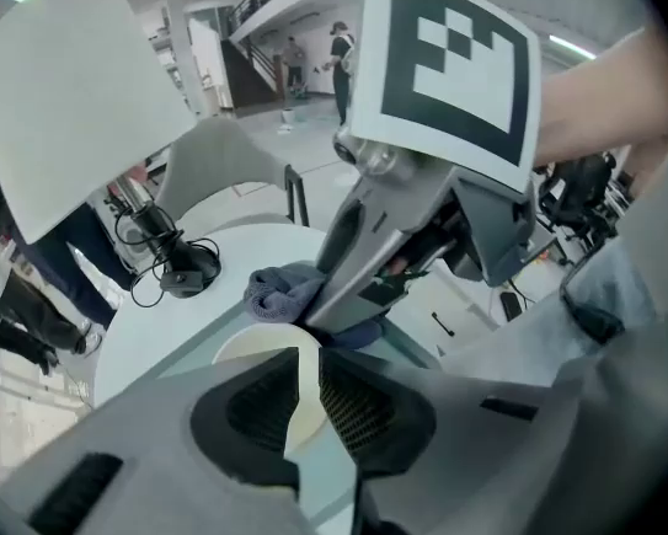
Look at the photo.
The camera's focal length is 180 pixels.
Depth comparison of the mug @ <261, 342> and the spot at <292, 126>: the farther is the spot at <292, 126>.
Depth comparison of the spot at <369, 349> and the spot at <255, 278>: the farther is the spot at <369, 349>.
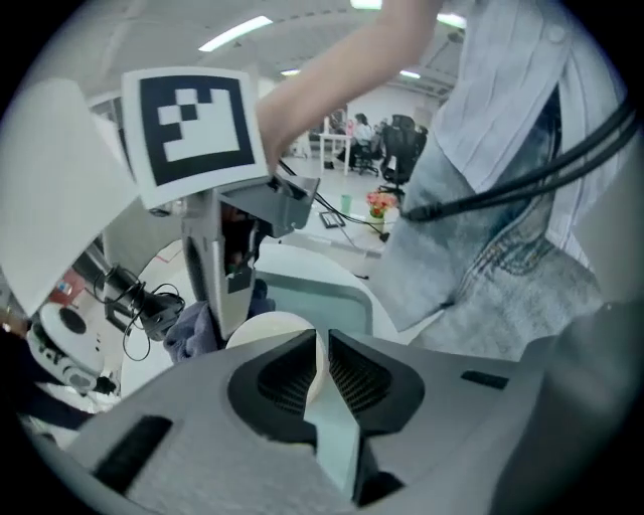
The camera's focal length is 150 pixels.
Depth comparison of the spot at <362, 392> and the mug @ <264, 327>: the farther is the mug @ <264, 327>.
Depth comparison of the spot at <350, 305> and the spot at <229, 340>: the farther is the spot at <350, 305>.
